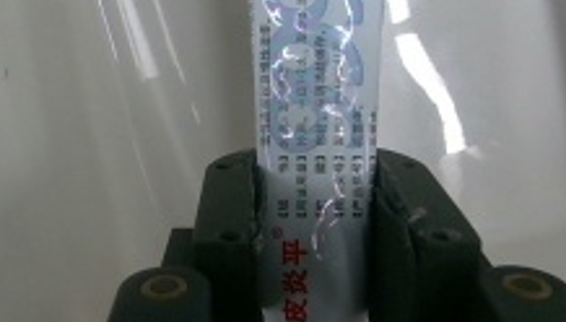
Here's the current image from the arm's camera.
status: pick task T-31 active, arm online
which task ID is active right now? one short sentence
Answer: The active task is T-31.
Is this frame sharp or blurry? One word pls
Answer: Blurry
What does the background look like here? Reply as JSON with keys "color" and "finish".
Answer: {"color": "grey", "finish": "shiny"}
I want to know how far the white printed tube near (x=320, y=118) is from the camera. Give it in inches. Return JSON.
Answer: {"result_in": 3}
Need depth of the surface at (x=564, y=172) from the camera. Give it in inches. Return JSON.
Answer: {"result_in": 7}
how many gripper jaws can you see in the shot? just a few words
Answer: Two dark jaws
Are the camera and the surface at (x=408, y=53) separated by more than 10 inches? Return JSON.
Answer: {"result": false}
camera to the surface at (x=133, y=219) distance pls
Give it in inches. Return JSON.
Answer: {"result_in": 7}
